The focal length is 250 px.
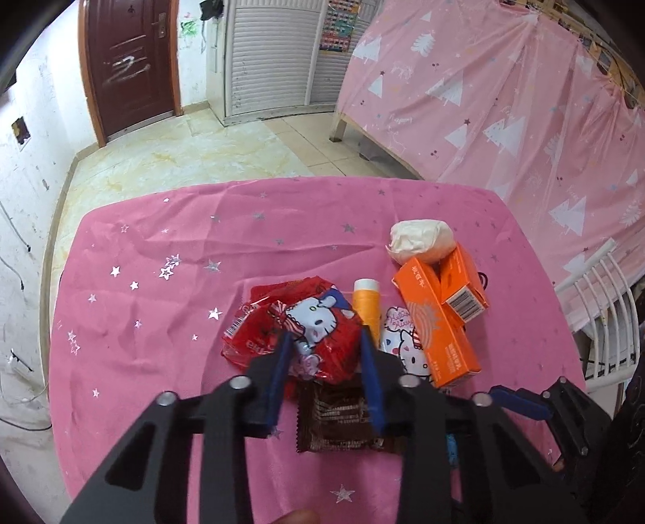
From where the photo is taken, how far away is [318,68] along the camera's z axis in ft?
5.168

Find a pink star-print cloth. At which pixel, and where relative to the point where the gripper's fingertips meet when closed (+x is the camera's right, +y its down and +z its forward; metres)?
[160,282], offset (-0.120, -0.029, 0.024)

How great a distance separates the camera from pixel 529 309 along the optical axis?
21.1 centimetres

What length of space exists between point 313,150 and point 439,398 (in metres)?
1.770

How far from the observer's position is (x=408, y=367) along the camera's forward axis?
13.2 centimetres

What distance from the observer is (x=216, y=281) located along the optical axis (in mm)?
165

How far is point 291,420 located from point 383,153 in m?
1.750

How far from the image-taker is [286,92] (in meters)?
1.639

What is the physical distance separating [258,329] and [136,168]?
1883 mm

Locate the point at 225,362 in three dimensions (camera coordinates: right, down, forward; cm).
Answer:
(-6.1, 5.4, 13.7)

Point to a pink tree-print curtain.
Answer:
(503, 100)

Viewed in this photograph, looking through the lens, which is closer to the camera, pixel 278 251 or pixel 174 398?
pixel 174 398

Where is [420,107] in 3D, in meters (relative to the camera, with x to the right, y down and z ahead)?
(0.525, -0.908, 1.040)

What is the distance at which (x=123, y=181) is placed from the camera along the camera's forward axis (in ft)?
3.843

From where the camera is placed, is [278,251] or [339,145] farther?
[339,145]

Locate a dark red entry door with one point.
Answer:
(132,64)

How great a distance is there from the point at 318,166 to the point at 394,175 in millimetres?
501

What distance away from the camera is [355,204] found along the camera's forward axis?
0.761ft

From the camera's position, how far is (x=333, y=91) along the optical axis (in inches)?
73.40

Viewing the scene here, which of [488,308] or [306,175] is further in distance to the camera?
[306,175]
